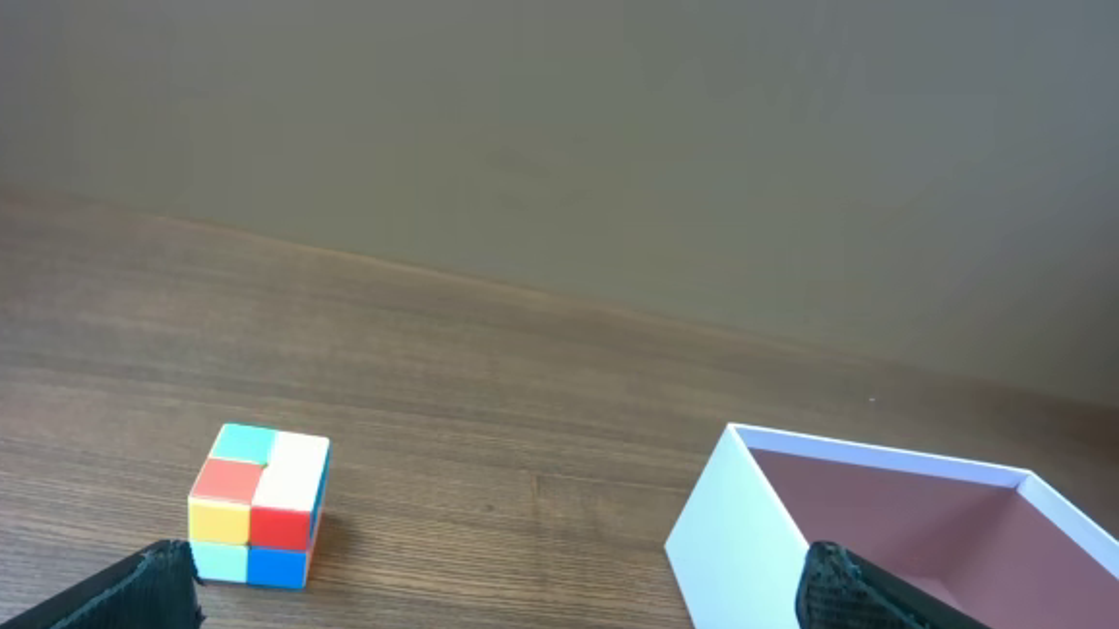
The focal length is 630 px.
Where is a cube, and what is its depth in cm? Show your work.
Location: (260, 484)
Endpoints: (242, 582), (267, 429)
Span in the image = √((267 - 242)² + (582 - 429)²) = 155 px
Physical span ≈ 6.7 cm
Distance = focal length · physical span / span in the image = 630 · 6.7 / 155 = 27.2 cm
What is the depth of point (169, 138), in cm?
54.5
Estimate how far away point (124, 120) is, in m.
0.54
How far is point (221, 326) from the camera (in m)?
0.45
